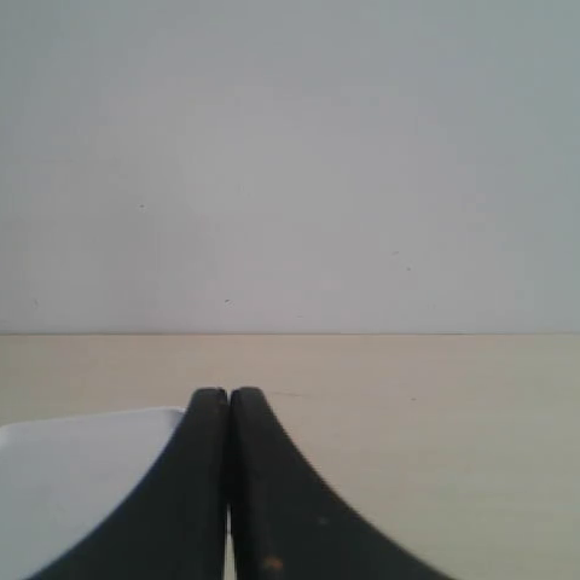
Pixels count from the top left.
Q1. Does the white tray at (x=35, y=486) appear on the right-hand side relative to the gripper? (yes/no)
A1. No

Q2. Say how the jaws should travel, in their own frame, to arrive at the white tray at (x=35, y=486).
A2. Left 148 mm, down 260 mm, forward 291 mm

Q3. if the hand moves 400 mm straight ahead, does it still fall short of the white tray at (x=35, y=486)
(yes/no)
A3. No

